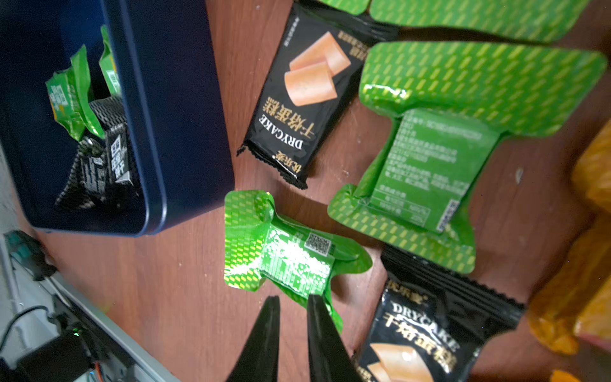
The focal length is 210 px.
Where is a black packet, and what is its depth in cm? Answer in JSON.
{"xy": [287, 133], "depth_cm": 10.8}
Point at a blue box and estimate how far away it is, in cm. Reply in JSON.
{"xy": [160, 32], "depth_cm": 10.8}
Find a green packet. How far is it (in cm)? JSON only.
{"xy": [461, 96], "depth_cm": 7.7}
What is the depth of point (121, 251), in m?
0.245
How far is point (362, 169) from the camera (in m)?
0.111
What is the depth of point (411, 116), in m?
0.082
